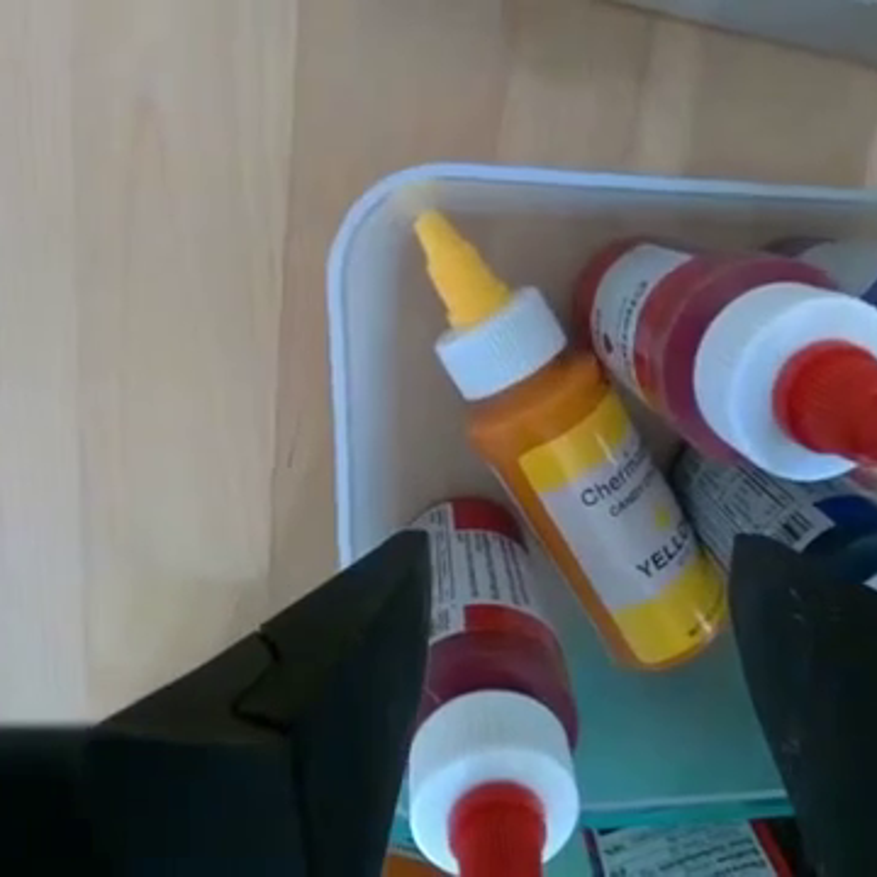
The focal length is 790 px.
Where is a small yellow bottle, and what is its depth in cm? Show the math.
Location: (559, 442)
Edge pixels: (416, 225), (699, 648)
Size in pixels = sqrt((699 - 416)^2 + (648 - 225)^2) = 509 px
Actual size: about 12.1 cm
Distance from the camera = focal length * actual size / size in pixels = 790 * 12.1 / 509 = 18.8 cm
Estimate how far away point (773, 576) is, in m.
0.091
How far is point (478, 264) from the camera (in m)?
0.172
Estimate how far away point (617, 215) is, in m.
0.195
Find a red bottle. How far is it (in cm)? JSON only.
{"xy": [495, 792], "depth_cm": 12.2}
